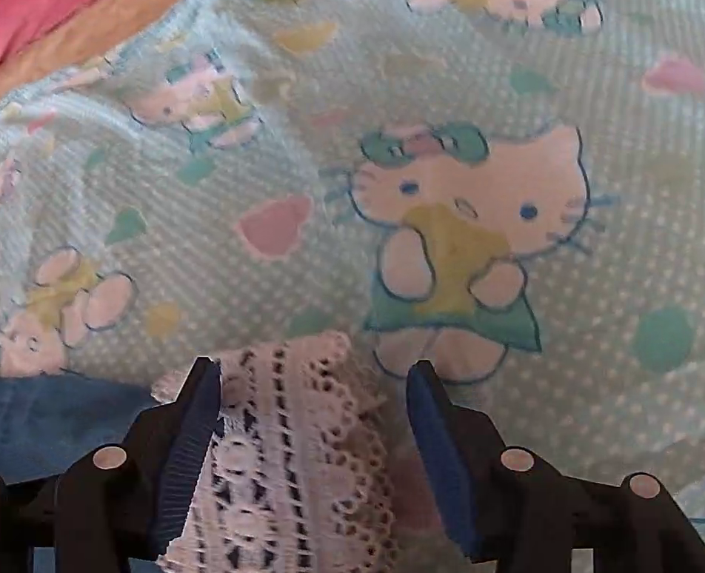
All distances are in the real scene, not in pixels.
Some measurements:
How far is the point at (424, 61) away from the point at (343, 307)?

0.131 meters

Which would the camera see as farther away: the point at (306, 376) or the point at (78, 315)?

The point at (78, 315)

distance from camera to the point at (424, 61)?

0.202 meters

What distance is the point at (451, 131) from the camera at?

0.179 meters

